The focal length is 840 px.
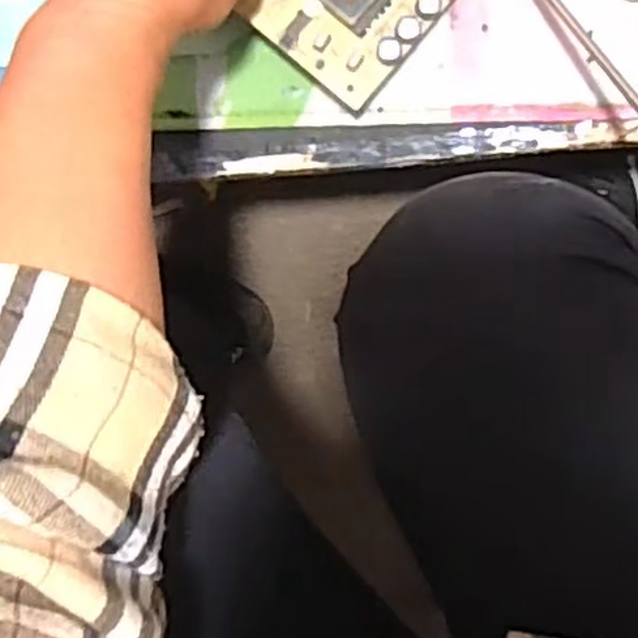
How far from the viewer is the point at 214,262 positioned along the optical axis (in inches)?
28.98

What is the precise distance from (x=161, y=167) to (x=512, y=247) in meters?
0.237

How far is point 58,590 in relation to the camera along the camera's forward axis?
25.1cm

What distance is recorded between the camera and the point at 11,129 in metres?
0.297

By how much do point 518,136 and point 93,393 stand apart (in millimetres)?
281

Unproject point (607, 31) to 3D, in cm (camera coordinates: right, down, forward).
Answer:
(15.5, -15.4, 42.4)

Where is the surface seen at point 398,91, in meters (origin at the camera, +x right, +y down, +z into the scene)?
(0.044, -0.127, 0.452)

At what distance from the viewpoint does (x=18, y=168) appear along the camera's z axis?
0.948 feet

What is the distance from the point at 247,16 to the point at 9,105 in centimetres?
15.9

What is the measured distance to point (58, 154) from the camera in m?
0.293

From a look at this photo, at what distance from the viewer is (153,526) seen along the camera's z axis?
291 millimetres

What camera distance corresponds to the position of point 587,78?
1.411ft

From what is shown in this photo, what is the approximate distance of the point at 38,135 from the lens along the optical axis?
0.295m

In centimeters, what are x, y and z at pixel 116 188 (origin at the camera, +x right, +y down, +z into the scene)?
(-7.1, -4.8, 30.0)

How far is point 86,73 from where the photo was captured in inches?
11.98

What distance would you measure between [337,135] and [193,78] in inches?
3.43

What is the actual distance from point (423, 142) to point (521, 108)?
5.7cm
